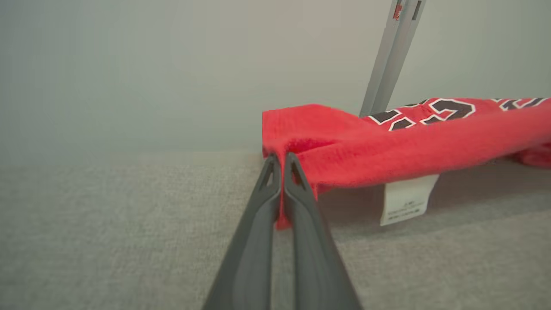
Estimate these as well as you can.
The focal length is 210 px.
Input: How far from the camera would you say pixel (400, 56) is? Answer in a sentence.
Output: The depth is 45.2cm.
Input: Where along the depth axis is pixel (493, 286), counting from the camera? Tell me briefly.
Output: Around 10.5cm.
Input: Work out whether pixel (156, 77) or pixel (428, 66) is the more distant one. Answer in a sentence.
Output: The more distant is pixel (428, 66).
Input: Tell me how far it is between pixel (400, 56) and pixel (351, 33). Answer in a sentence.
Output: It comes to 13.8cm.
